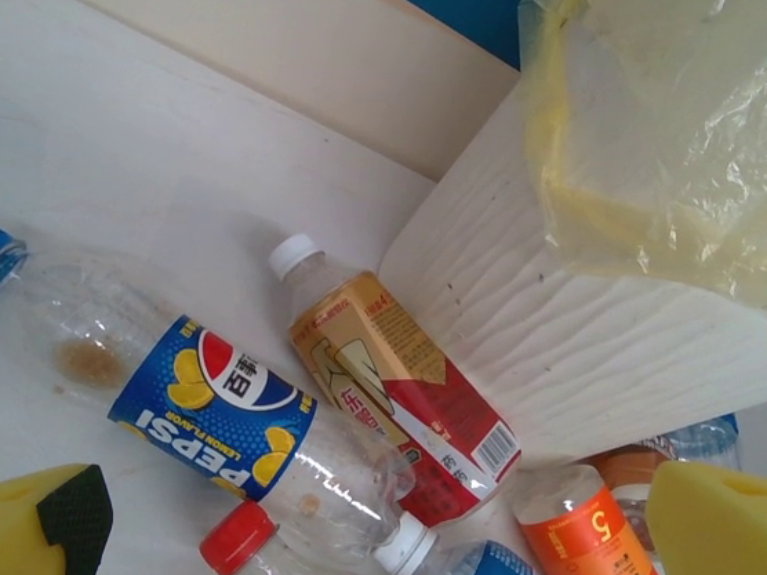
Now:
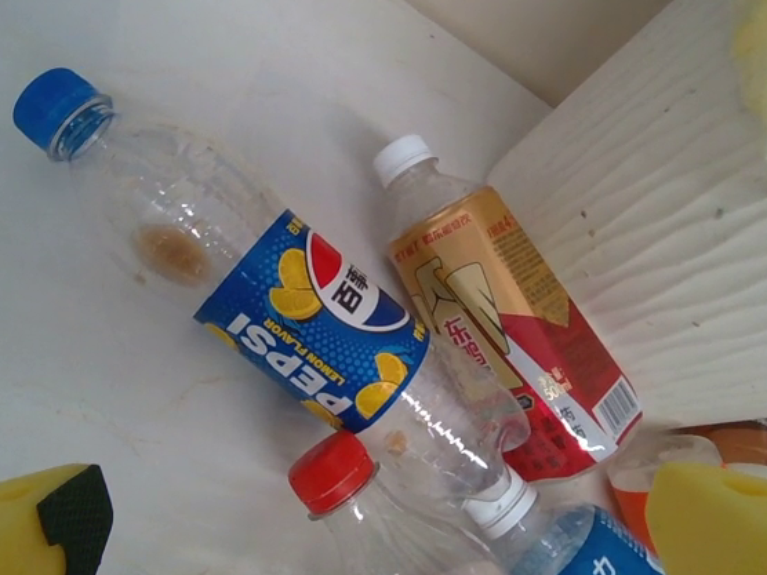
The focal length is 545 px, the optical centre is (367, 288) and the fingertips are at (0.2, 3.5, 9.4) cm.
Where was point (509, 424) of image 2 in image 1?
[401, 476]
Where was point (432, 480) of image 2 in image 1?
[338, 534]
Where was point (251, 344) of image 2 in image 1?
[158, 434]
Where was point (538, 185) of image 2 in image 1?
[416, 264]
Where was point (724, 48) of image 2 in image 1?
[522, 151]
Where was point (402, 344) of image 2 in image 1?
[289, 417]
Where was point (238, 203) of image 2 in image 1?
[136, 316]
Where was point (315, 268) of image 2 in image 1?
[206, 363]
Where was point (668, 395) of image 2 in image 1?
[548, 432]
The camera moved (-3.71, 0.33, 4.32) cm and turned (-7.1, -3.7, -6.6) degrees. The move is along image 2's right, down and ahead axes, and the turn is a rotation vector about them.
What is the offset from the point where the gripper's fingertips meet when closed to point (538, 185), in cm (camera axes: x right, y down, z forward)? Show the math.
Match in image 1: (416, 264)
Lens distortion: small
With the camera's turn undone = (416, 264) rotated by (7.1, 3.7, 6.6) degrees = (459, 203)
Parallax in x = 459 - 538 = -79 px
Pixels from centre = 459 - 367 = 92 px
Depth = (focal length · move right - pixels from centre · move ahead) / parallax = (545 · (-3.71) - 92 · 4.32) / (-79) = (-2021.95 - 397.44) / (-79) = -2419.39 / (-79) = 30.6 cm
Right of the camera = (x - centre x) · depth / focal length = (538 - 367) · 30.6 / 545 = 9.6 cm
Down from the camera = (y - centre y) · depth / focal length = (185 - 288) · 30.6 / 545 = -5.8 cm
From the fingertips = (right, down, depth) - fingertips = (9.6, -5.8, 30.6) - (0.2, 3.5, 9.4) = (9.4, -9.3, 21.2) cm
Is that point where the fingertips would close? no
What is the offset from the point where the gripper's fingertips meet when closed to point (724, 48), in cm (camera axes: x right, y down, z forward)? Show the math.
Match in image 1: (522, 151)
Lens distortion: small
With the camera's turn undone = (522, 151) rotated by (7.1, 3.7, 6.6) degrees = (587, 95)
Parallax in x = 587 - 724 = -137 px
Pixels from centre = 587 - 367 = 220 px
Depth = (focal length · move right - pixels from centre · move ahead) / parallax = (545 · (-3.71) - 220 · 4.32) / (-137) = (-2021.95 - 950.4) / (-137) = -2972.35 / (-137) = 21.7 cm
Right of the camera ≈ 14.4 cm
Down from the camera ≈ -9.7 cm
From the fingertips = (right, down, depth) - fingertips = (14.4, -9.7, 21.7) - (0.2, 3.5, 9.4) = (14.2, -13.2, 12.3) cm
Is that point where the fingertips would close? no
